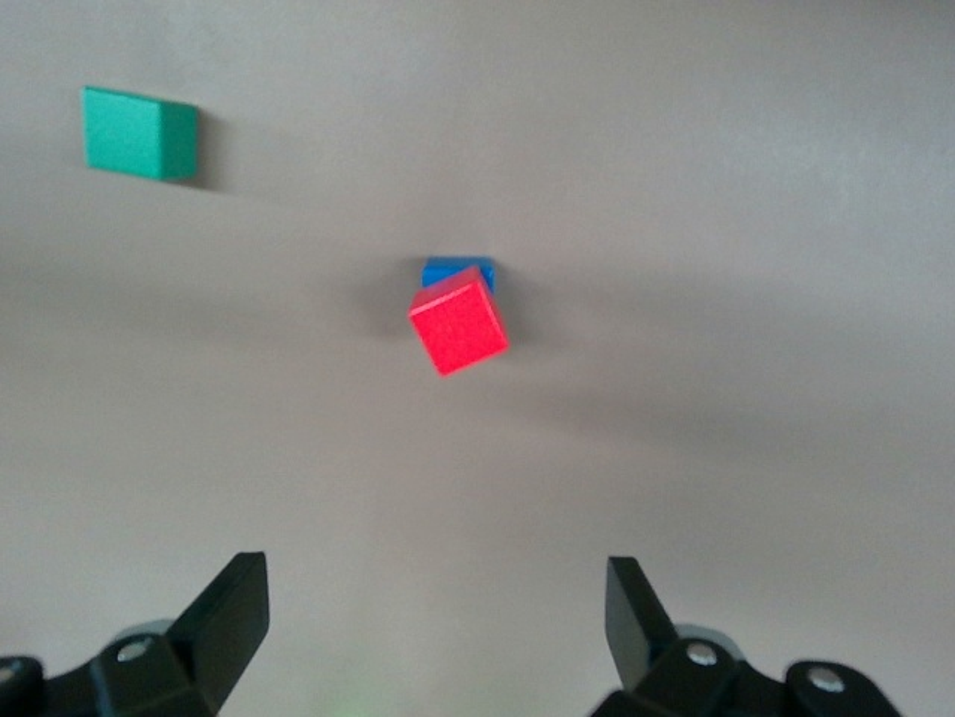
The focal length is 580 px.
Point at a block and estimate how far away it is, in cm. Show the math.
Position in the image: (141, 135)
Edge pixels: (131, 173), (145, 96)
Size in the image = √((145 - 131)² + (173 - 96)²) = 78 px
Real size ≈ 4.9 cm
Distance from the camera = focal length · real size / size in the image = 580 · 4.9 / 78 = 36.4 cm
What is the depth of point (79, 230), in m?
0.437
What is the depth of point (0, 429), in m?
0.495
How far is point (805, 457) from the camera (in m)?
0.509
